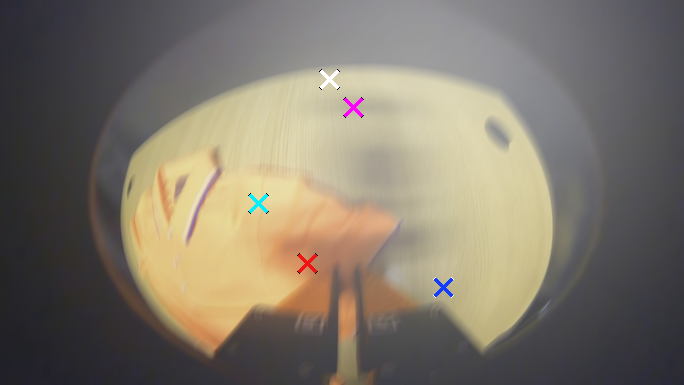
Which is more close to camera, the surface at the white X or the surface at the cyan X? the surface at the cyan X
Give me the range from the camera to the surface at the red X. ~13.2 cm
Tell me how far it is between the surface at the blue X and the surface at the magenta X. ~22.8 cm
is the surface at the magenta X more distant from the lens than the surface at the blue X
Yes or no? yes
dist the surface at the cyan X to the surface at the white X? ~19.7 cm
